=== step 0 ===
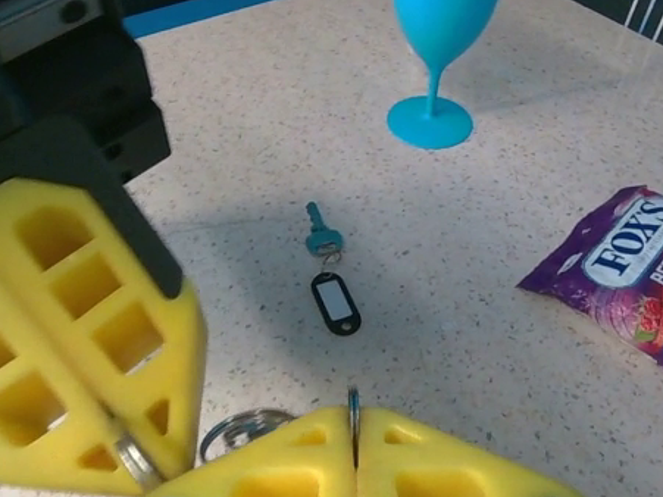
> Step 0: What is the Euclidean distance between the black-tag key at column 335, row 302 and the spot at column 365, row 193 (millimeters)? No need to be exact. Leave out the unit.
106
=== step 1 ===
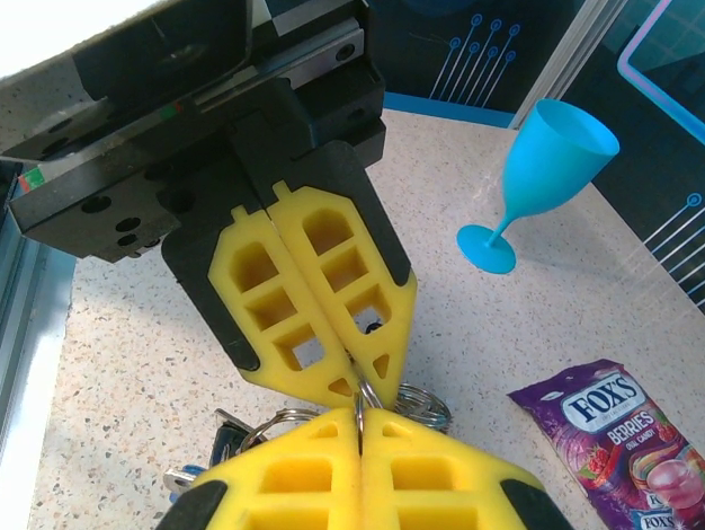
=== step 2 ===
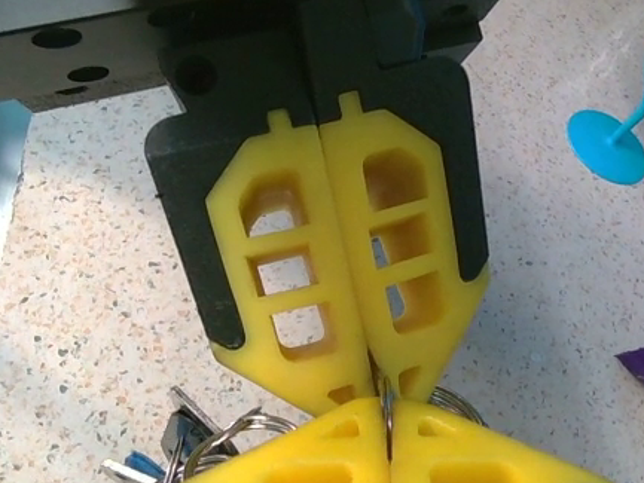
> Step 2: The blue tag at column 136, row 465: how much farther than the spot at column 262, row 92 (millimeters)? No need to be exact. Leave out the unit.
163
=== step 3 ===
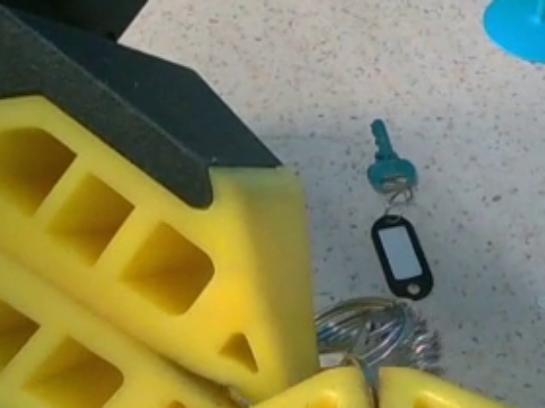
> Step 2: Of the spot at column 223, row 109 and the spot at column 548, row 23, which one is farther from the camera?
spot at column 548, row 23
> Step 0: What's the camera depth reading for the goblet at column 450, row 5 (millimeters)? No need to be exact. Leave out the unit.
376
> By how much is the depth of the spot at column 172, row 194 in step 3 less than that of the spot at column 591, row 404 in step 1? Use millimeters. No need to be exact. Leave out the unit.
266
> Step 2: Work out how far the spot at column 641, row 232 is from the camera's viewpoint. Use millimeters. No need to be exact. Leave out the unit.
409
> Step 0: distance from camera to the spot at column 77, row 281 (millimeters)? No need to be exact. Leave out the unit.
105
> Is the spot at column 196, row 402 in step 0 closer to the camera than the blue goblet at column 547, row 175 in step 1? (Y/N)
Y
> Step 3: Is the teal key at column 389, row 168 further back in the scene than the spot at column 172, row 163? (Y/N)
Y
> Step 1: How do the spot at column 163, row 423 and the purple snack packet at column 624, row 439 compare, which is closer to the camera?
spot at column 163, row 423
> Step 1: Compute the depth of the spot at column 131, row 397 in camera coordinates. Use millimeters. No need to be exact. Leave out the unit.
287
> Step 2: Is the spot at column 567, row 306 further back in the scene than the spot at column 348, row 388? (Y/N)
Y
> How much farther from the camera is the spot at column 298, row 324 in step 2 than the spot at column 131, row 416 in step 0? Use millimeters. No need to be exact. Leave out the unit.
199
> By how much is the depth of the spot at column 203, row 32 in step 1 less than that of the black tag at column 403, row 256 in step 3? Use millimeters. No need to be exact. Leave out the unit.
305
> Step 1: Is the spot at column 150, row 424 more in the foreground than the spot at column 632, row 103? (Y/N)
Y
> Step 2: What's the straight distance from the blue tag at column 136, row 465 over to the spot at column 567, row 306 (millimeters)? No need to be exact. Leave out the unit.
260
